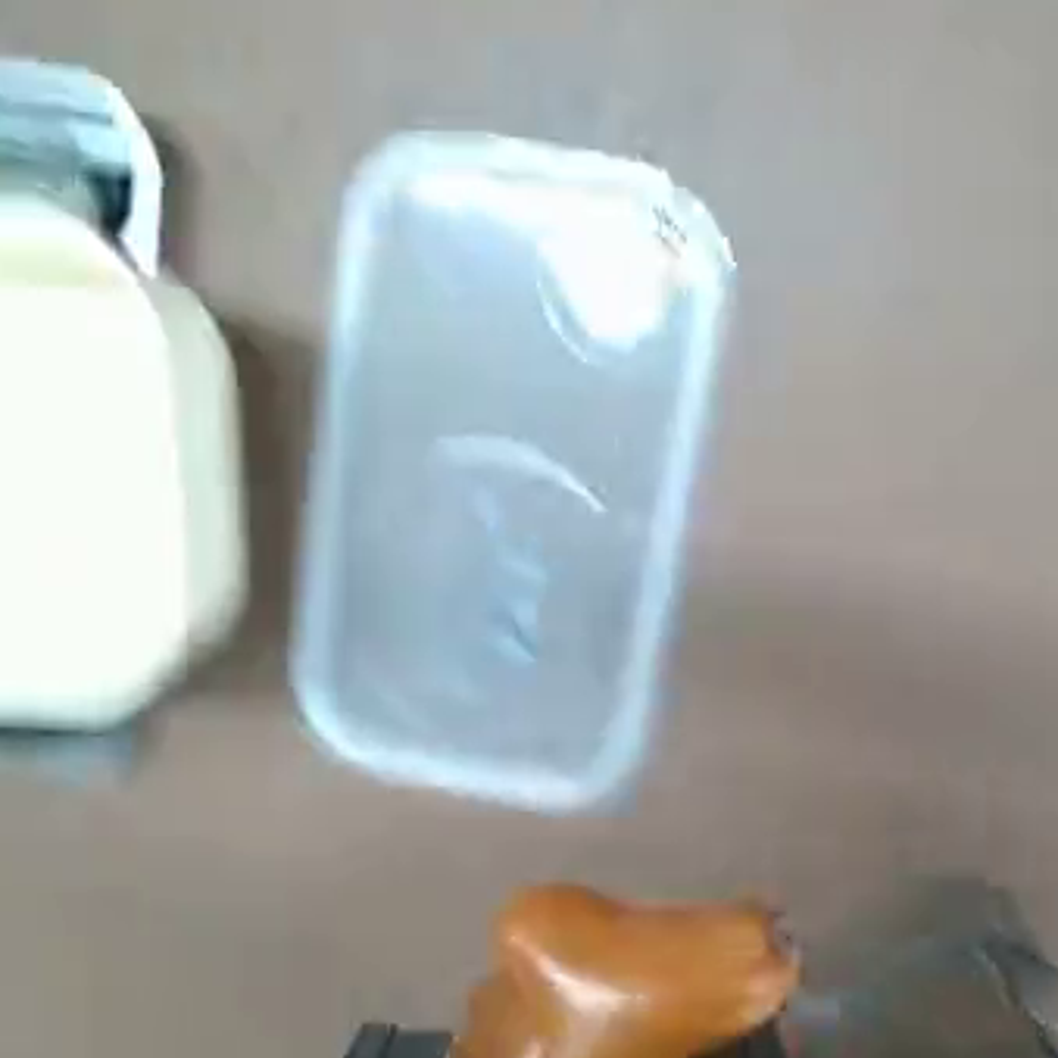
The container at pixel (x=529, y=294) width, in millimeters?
113 mm

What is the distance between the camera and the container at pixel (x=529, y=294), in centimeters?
35.1 cm

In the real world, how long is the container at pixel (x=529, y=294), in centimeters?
19.5 cm

